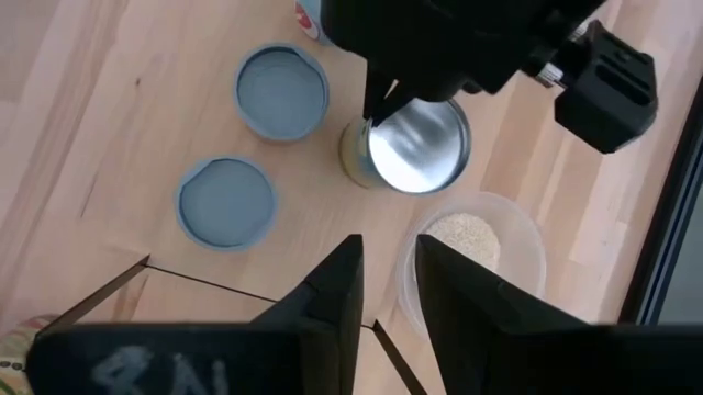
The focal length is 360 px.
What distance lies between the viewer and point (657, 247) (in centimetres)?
43.1

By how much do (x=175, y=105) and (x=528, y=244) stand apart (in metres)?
0.36

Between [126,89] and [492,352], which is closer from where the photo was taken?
[492,352]

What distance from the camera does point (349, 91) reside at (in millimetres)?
305

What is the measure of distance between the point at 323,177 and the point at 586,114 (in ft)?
0.67

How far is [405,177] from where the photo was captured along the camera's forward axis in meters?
0.22

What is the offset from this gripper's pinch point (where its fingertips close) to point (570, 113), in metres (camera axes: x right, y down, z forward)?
(0.071, -0.050, 0.024)

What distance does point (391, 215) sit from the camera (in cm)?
31.6

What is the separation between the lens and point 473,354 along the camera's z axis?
0.220ft

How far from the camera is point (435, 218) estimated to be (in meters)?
0.37

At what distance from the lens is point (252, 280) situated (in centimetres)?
29.0

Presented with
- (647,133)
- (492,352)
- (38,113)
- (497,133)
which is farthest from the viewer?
(647,133)

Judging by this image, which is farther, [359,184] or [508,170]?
[508,170]

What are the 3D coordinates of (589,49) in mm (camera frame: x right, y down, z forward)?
(89, -56, 133)

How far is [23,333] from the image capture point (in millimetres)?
281

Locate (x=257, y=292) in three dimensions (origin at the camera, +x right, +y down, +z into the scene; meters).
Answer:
(-0.080, 0.079, 0.292)

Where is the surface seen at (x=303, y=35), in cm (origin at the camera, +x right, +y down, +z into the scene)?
(-4.3, -13.4, 29.5)

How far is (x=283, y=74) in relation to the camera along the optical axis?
0.24 m

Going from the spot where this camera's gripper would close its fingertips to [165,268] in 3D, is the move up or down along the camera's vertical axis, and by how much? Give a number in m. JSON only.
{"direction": "down", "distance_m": 0.046}

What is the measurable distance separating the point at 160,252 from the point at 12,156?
0.14 metres

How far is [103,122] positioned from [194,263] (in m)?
0.14

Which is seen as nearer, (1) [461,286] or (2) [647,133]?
(1) [461,286]

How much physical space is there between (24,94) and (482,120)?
419mm

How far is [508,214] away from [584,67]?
0.933 ft

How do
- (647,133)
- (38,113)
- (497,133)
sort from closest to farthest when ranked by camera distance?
(38,113), (497,133), (647,133)

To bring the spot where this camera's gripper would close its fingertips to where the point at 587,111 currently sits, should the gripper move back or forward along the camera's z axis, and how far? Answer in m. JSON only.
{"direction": "forward", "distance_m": 0.021}

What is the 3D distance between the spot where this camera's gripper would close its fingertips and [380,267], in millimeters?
211
